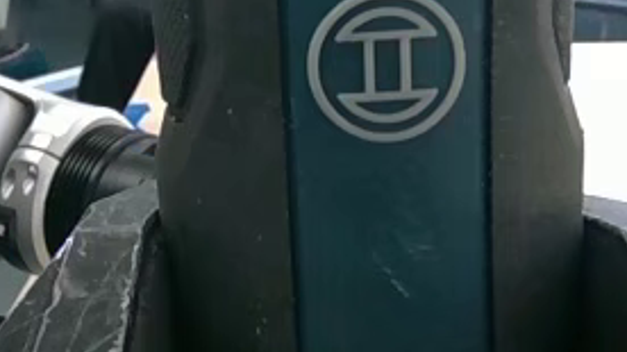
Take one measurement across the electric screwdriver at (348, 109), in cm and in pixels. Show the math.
Real size ≈ 3.3 cm
Edge pixels: (168, 111), (571, 107)
Size in the image = sqrt((571 - 168)^2 + (111 - 107)^2) = 403 px
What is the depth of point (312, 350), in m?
0.073
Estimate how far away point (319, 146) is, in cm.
6.8
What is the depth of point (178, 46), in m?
0.070
